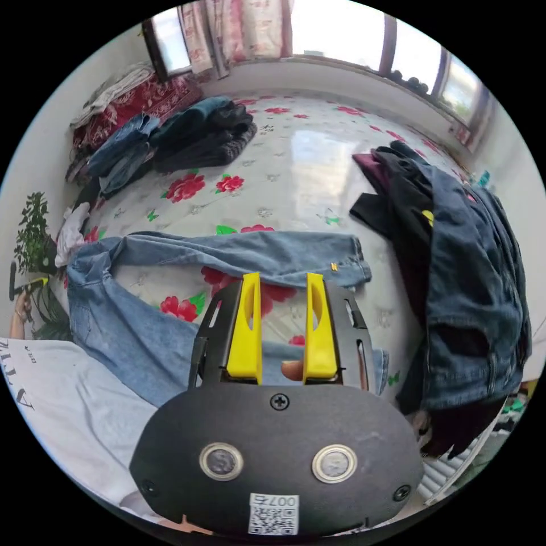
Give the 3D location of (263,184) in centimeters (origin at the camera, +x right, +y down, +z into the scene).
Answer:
(-2.4, -25.5, 39.6)

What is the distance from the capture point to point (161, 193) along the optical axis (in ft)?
1.401

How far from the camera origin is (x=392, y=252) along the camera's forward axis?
1.044 feet

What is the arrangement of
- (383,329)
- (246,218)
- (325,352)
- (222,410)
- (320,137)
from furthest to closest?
1. (320,137)
2. (246,218)
3. (383,329)
4. (325,352)
5. (222,410)

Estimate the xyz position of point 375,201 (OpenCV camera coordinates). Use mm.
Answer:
(278, -208, 352)

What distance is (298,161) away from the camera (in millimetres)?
429

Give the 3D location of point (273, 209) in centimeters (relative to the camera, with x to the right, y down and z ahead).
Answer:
(0.5, -16.4, 36.4)

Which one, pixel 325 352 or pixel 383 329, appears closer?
pixel 325 352

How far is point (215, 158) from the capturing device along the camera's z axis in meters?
0.417

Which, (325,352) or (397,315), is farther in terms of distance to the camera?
(397,315)

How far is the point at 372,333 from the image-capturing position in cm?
26.8

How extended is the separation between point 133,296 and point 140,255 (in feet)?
0.347

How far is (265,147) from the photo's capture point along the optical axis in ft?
1.530

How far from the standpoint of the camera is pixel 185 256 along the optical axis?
1.029ft

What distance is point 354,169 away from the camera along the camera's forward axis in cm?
41.5

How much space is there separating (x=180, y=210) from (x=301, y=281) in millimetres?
382

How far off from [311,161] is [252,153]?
204 millimetres

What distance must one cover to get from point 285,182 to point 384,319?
0.411 meters

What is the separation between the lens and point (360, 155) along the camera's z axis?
43.1 centimetres

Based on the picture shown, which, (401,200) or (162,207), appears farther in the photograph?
(162,207)

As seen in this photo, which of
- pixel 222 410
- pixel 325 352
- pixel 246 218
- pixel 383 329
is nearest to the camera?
pixel 222 410

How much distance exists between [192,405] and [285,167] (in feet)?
1.765

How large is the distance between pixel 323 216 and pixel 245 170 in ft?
0.916
